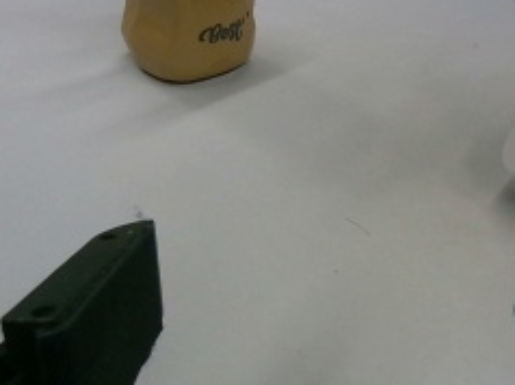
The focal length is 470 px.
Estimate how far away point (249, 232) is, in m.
0.216
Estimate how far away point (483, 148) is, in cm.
29.7
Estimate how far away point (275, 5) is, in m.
0.408
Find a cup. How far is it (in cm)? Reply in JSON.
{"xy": [191, 11], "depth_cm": 26.4}
